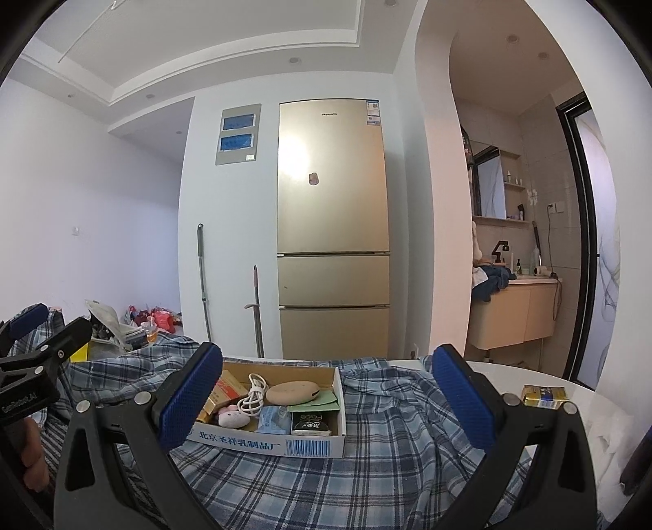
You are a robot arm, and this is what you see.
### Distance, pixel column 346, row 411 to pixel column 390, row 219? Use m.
1.47

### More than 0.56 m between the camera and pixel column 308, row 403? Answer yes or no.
no

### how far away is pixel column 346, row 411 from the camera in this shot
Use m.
0.34

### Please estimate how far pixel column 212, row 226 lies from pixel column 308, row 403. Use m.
1.65

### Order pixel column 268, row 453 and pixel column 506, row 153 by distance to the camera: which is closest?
pixel column 268, row 453

